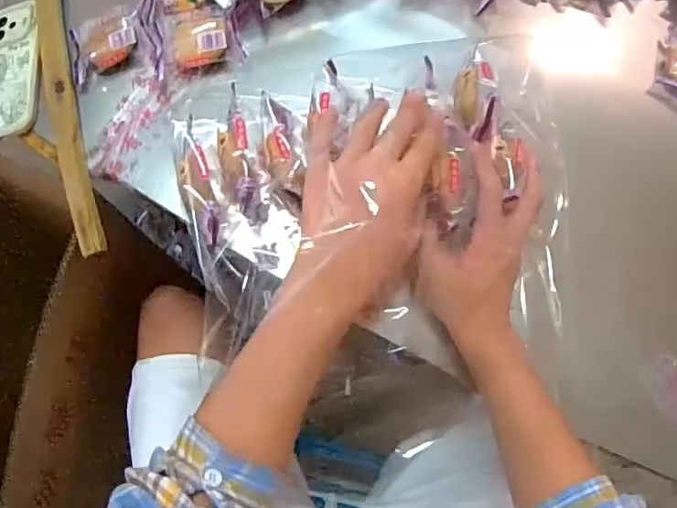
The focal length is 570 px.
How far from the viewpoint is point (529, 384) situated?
1.313ft

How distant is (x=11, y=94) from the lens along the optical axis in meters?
0.499

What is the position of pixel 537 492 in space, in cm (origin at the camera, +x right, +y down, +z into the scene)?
(13.9, 17.7, 36.8)

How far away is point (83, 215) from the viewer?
473mm

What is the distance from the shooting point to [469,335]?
420 mm

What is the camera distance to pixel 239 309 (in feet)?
1.420

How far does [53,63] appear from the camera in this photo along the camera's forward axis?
1.628 feet

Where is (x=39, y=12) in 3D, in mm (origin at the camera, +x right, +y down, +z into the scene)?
(-341, -252, 513)

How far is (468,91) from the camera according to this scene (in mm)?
464

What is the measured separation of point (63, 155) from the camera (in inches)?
18.92

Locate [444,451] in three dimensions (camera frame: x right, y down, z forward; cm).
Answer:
(10.6, 21.1, 56.8)

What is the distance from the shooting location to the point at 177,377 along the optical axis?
1.693 feet
